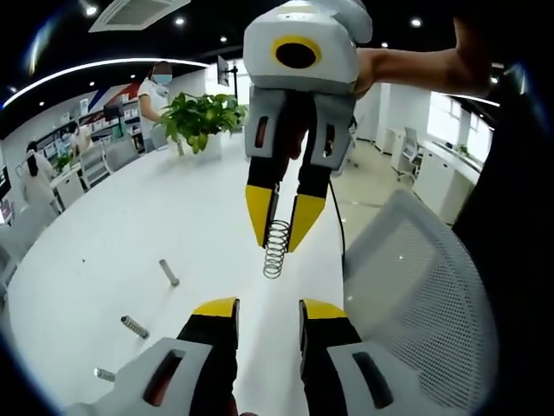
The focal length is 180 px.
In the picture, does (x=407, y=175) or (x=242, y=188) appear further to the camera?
(x=407, y=175)

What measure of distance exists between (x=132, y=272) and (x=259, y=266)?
0.838 feet

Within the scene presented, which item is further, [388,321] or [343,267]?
[343,267]

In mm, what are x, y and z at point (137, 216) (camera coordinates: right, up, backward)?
(-392, 0, -423)

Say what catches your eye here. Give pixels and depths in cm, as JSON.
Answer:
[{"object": "spring", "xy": [274, 250], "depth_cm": 14.4}]

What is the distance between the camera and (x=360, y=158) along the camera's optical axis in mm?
3390

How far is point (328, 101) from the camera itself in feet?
0.370

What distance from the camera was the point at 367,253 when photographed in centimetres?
27.7

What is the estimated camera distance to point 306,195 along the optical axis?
0.414ft

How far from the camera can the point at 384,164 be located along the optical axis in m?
3.203

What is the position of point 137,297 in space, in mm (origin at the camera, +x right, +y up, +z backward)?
(-235, -141, -229)

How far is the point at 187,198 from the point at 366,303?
513mm

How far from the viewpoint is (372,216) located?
1760mm

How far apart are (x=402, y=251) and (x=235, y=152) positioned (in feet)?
2.741

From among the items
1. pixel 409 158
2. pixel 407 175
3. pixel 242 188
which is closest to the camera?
pixel 242 188

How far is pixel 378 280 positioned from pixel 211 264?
0.927ft

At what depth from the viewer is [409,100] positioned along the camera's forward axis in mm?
2820

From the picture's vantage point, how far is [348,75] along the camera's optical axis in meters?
0.086
